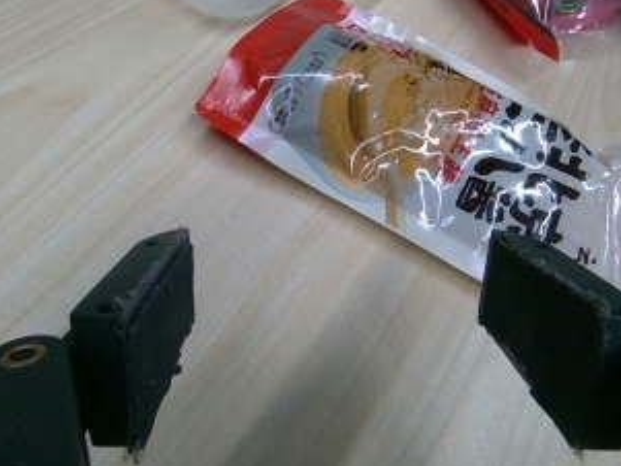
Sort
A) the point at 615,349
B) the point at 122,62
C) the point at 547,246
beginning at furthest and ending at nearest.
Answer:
1. the point at 122,62
2. the point at 547,246
3. the point at 615,349

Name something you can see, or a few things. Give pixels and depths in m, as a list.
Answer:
- spouted pouch (438, 159): 0.149 m

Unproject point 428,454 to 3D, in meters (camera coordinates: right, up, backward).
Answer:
(0.031, -0.059, -0.120)

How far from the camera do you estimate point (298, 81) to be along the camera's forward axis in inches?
6.05

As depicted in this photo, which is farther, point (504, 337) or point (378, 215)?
point (378, 215)

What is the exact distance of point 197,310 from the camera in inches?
5.09

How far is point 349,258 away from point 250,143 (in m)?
0.05

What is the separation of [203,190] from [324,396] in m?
0.08

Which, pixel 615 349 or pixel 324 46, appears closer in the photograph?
pixel 615 349

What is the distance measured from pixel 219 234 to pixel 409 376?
7.2cm

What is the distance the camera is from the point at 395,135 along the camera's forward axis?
15.0cm

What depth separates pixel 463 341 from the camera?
137 mm

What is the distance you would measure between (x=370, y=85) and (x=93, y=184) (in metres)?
0.10

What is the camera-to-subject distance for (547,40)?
19.7 centimetres

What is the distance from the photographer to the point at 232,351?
0.12 meters

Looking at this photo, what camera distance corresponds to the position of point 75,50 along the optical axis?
0.555 feet

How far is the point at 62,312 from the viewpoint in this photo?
12.3 cm

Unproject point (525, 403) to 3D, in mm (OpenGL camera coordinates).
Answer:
(62, -49, -131)
